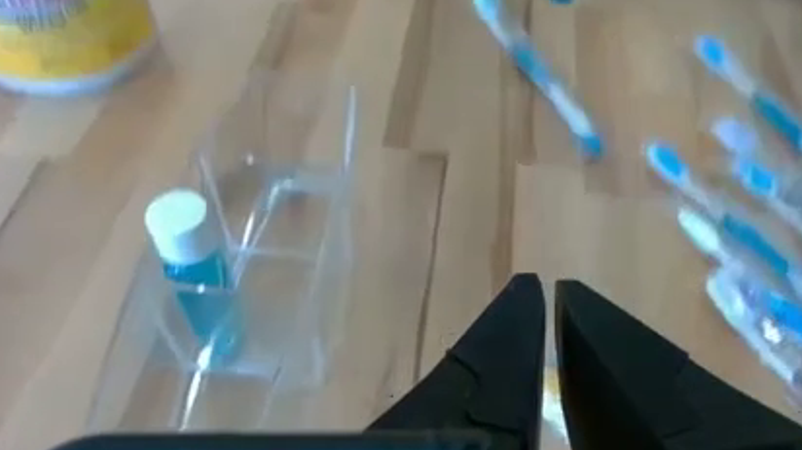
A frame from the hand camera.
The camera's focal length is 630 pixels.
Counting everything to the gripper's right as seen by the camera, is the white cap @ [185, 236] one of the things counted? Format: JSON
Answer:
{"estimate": "no"}
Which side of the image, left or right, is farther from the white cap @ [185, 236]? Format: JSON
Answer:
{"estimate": "right"}
